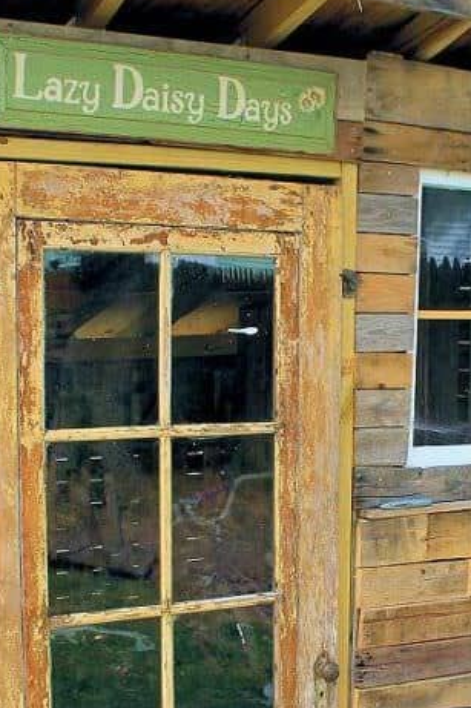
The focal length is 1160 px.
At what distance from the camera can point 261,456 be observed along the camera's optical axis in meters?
2.99

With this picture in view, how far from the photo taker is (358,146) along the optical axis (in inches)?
121

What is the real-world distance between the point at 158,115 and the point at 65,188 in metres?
0.28

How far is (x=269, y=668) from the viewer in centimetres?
301

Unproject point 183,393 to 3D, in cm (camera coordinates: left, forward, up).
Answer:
(13, 289, -10)

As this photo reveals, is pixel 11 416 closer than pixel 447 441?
Yes

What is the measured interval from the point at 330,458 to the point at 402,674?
66 cm

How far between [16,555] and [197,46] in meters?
1.28

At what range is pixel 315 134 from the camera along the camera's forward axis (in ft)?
9.81

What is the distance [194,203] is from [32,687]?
122 cm

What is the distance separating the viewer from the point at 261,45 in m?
2.96

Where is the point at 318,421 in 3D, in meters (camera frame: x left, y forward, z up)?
(-0.22, 3.02, -0.18)

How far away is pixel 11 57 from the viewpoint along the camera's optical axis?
8.63ft

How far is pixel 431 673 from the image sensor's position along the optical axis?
320cm

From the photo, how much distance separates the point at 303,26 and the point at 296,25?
24 cm

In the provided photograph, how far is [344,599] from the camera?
308cm

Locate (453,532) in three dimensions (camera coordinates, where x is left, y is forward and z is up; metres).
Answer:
(-0.62, 3.24, -0.50)

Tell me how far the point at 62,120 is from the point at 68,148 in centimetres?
7

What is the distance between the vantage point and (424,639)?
3192 mm
